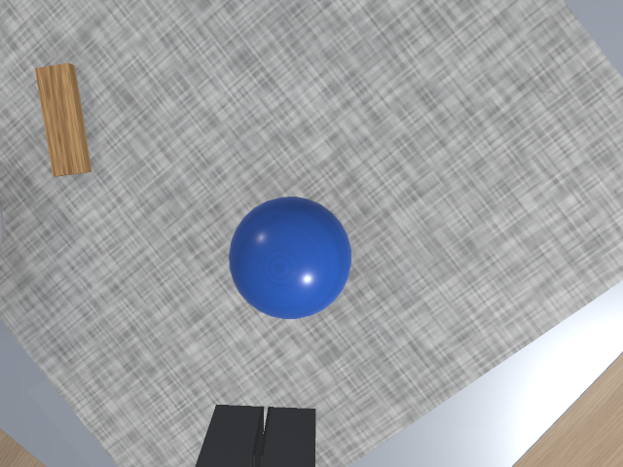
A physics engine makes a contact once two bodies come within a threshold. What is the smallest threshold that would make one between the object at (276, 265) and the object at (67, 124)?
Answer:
11 centimetres
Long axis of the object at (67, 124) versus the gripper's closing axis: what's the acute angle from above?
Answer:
81°
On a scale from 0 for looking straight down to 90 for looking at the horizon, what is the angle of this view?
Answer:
9°
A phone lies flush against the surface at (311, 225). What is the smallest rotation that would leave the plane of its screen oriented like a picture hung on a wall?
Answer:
41°
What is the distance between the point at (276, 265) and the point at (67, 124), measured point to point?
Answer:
17 centimetres
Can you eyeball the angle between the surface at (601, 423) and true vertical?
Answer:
90°
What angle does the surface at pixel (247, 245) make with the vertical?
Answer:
52°
